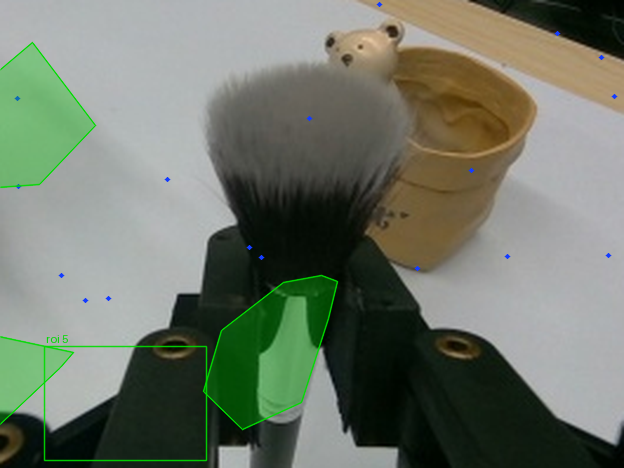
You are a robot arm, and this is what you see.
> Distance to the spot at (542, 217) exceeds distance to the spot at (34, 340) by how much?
6.6 centimeters
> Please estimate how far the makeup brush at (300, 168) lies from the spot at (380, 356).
3.0 centimeters
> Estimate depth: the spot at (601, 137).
32.6 centimeters
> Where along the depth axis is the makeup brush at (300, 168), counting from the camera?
7.4 centimeters
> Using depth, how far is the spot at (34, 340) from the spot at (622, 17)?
192.6 centimeters
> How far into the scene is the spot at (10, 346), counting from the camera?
21.4 centimeters
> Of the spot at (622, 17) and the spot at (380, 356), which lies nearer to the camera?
The spot at (380, 356)
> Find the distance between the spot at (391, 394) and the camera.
8.0 centimeters
